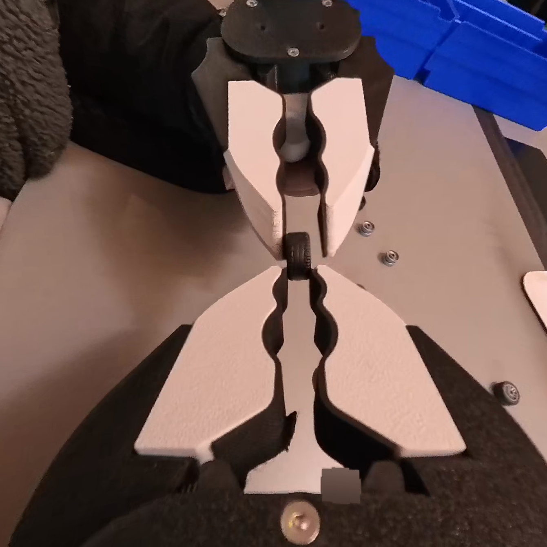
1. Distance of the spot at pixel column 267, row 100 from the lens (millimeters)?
165
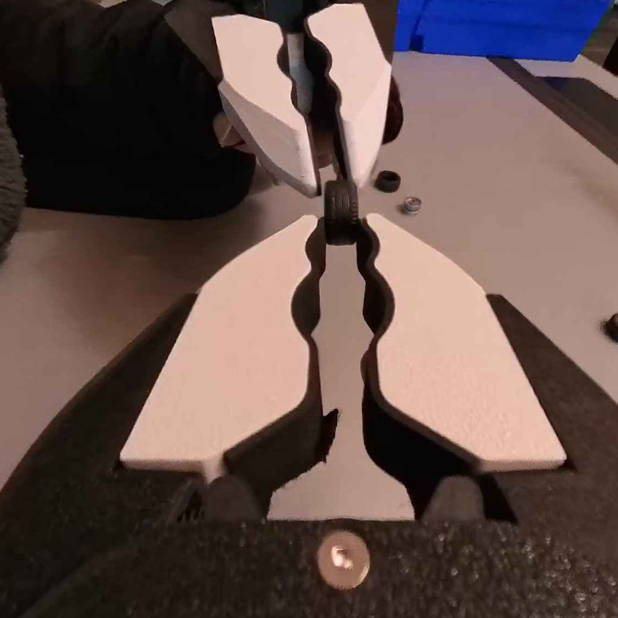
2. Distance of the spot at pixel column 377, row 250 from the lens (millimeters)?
107
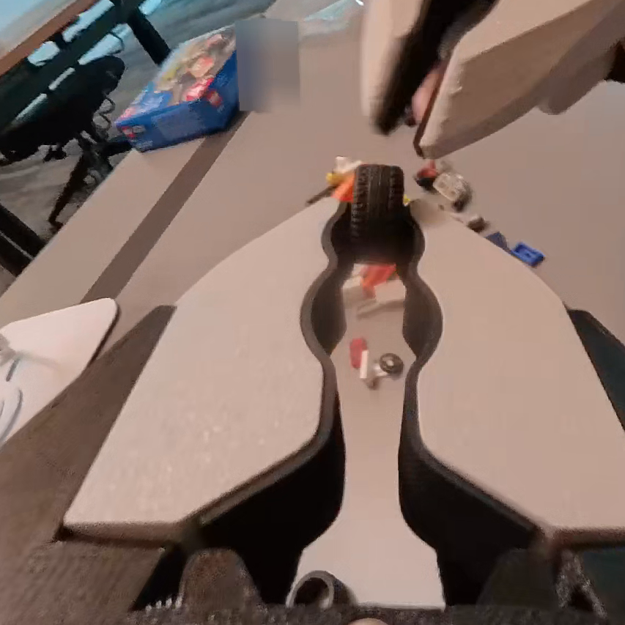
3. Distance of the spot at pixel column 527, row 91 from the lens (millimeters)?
118
